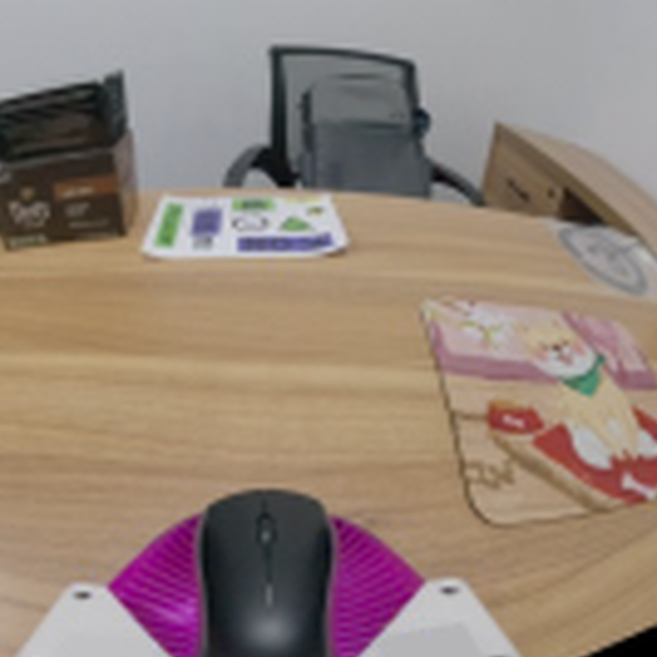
<question>From this vantage point, how far off is pixel (610, 570)?
A. 16.3 in B. 7.7 in</question>
<answer>B. 7.7 in</answer>
<question>Figure out whether pixel (595, 550) or pixel (293, 17) is nearer the camera.
A. pixel (293, 17) B. pixel (595, 550)</question>
<answer>B. pixel (595, 550)</answer>
<question>From this vantage point, how far off is pixel (323, 526)?
A. 5.2 in B. 3.6 in</question>
<answer>A. 5.2 in</answer>
<question>Relative to pixel (116, 130), how far back does pixel (471, 51) sit?
A. 38.6 in B. 75.2 in</question>
<answer>A. 38.6 in</answer>
<question>From where this photo was taken, how far away is pixel (284, 150)?
A. 7.5 in B. 24.4 in C. 13.5 in D. 44.0 in</question>
<answer>D. 44.0 in</answer>
<question>Report the point-to-point distance between pixel (610, 570) and pixel (323, 526).
A. 2.3 in B. 4.4 in C. 1.2 in D. 8.5 in</question>
<answer>D. 8.5 in</answer>
<question>Estimate the distance that separates pixel (284, 150) and pixel (471, 51).
A. 17.1 in B. 36.2 in</question>
<answer>B. 36.2 in</answer>
